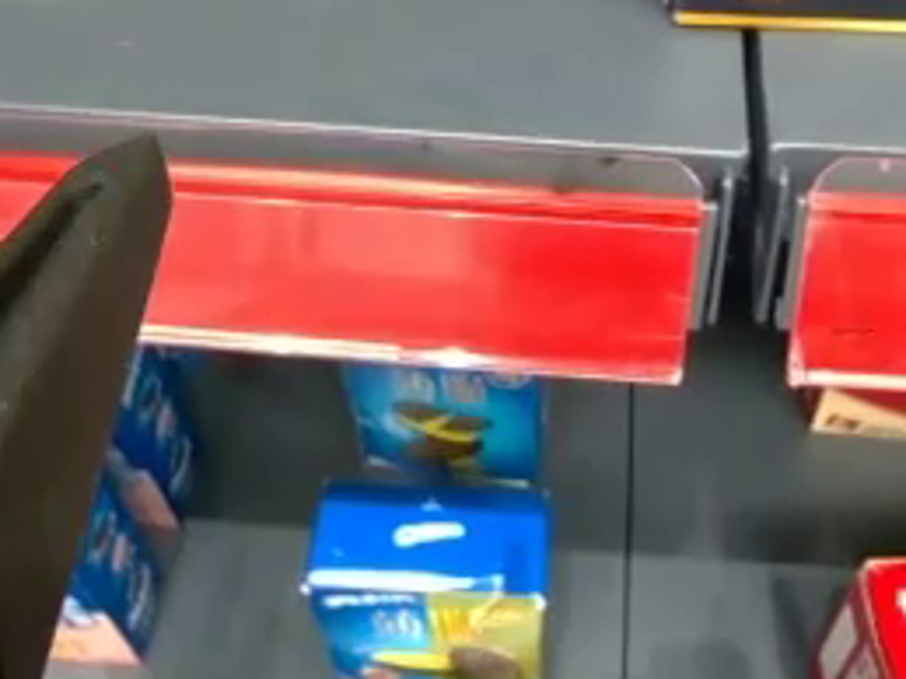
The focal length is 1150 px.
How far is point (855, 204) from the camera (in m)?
0.212
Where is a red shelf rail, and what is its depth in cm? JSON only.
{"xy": [334, 264], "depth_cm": 22.5}
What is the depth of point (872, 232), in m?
0.213
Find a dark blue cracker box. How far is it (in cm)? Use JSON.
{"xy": [425, 565], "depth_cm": 44.6}
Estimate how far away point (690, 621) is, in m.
0.563
